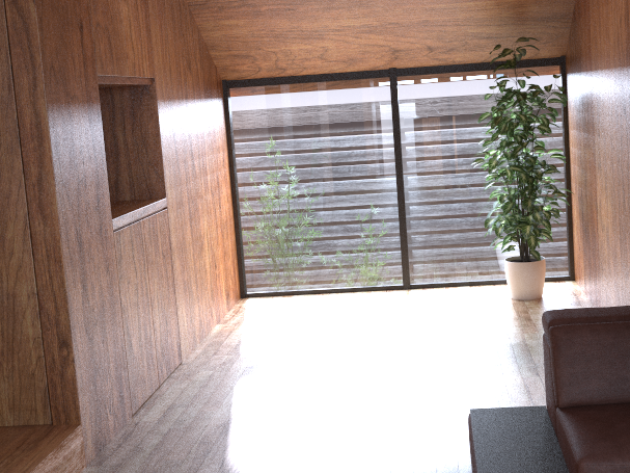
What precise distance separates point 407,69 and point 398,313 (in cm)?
171

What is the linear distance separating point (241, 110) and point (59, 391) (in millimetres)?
3204

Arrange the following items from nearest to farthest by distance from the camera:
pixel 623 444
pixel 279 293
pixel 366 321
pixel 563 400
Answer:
pixel 623 444 → pixel 563 400 → pixel 366 321 → pixel 279 293

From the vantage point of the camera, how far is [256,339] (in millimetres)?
5507

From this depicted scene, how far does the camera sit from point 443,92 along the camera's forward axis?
632 centimetres

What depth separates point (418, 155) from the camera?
21.0ft

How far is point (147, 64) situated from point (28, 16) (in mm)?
1325

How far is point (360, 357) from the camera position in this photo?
16.3 feet

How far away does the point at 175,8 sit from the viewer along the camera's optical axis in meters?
5.39

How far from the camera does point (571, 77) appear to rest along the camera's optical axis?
594 cm

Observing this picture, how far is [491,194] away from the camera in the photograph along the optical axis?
5985 mm

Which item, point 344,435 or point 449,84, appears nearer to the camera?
point 344,435

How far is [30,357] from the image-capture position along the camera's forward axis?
3714 mm

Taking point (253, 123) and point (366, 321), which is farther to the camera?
point (253, 123)

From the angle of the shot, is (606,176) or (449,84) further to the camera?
(449,84)

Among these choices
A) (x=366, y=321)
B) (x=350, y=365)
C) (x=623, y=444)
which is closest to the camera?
(x=623, y=444)

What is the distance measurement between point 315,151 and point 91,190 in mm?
2734

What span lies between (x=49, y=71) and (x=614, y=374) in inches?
93.0

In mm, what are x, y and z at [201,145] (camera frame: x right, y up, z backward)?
(-708, 575, -5820)

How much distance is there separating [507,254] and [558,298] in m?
0.66

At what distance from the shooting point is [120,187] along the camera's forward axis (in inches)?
198

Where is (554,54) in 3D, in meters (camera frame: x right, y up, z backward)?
(1.63, 1.23, -6.13)

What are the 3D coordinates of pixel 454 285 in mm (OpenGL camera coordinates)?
(988, -346, -6498)
